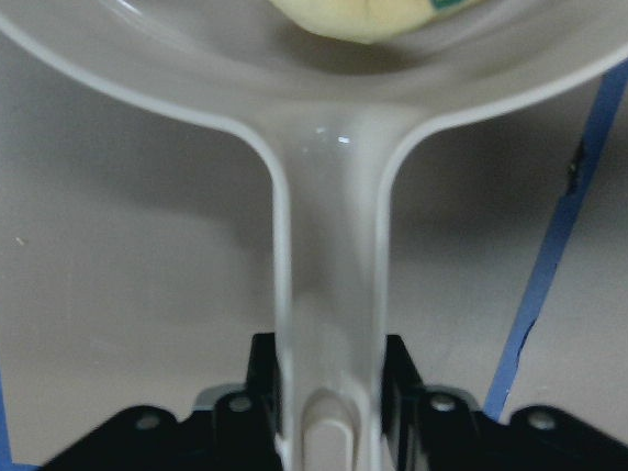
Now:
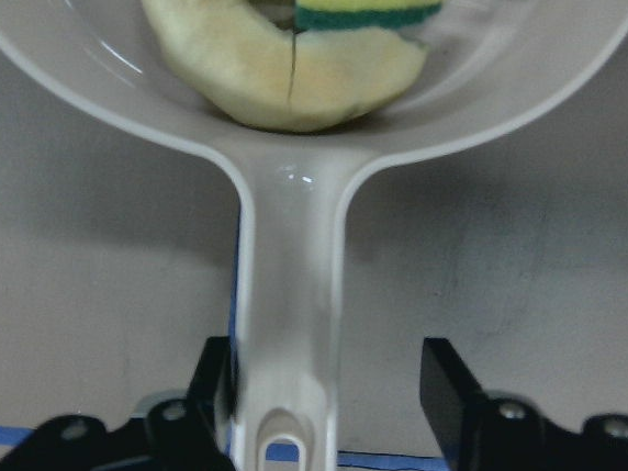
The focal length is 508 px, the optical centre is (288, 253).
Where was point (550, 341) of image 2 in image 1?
out of view
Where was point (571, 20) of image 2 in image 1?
out of view
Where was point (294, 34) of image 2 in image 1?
out of view
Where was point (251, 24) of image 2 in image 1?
out of view
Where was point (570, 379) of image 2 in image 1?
out of view
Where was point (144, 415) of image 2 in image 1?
on the gripper
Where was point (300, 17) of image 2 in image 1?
out of view
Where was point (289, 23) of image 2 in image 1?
out of view
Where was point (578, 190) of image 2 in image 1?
out of view
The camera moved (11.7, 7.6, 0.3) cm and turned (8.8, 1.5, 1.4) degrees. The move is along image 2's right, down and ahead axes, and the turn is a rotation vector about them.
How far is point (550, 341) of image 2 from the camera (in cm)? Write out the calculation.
Same point in image 1: out of view, so can't triangulate
Depth ≈ 23.4 cm
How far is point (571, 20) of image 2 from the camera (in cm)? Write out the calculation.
Same point in image 1: out of view, so can't triangulate
Depth ≈ 16.4 cm
